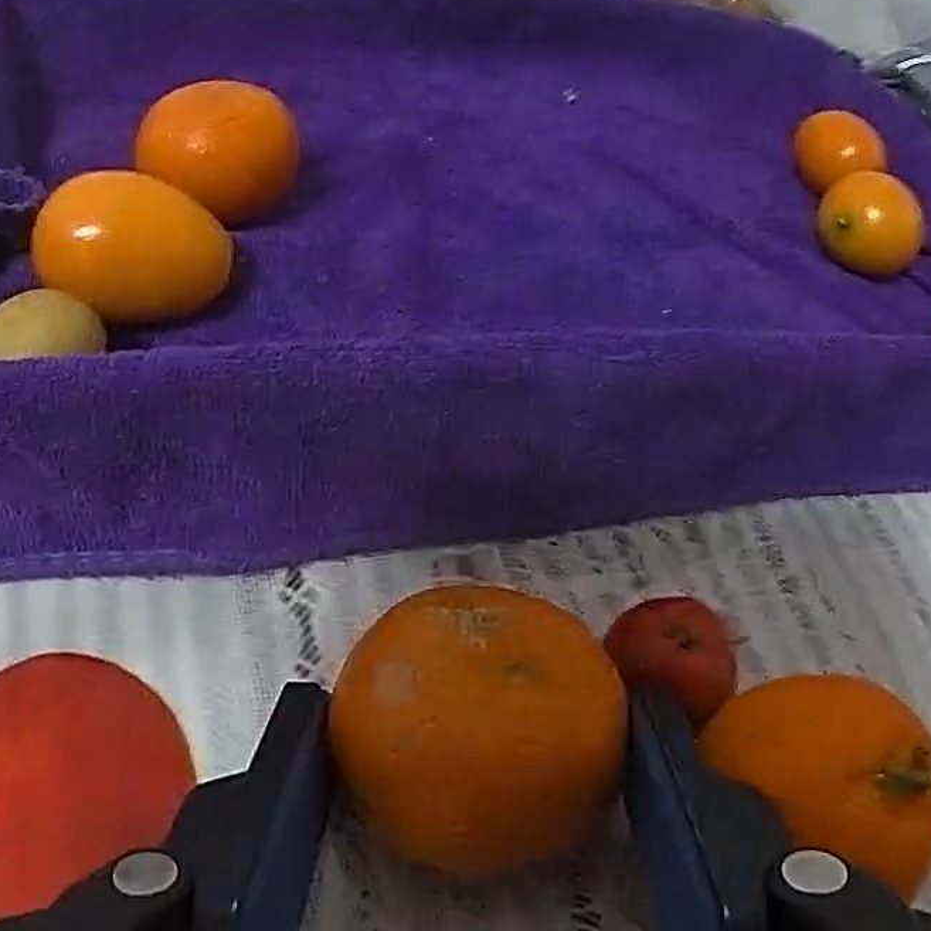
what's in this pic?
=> Several orange, red and yellowish fruits on a purple towel and a white patterned cloth, with gripper jaws at the bottom.
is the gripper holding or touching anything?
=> There's an orange citrus fruit between its jaws.
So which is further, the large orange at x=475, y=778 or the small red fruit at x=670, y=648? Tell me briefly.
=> The small red fruit.
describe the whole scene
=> A purple towel lies across a white cloth with dark markings, with orange fruits at its left and right and a dull yellowish one partly hidden at the left edge. In front, on the white cloth, are a big red round fruit, a small red one and two orange citrus fruits. Dark gripper jaws come in from the bottom, on either side of one of the citrus fruits.
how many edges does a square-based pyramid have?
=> 8 edges
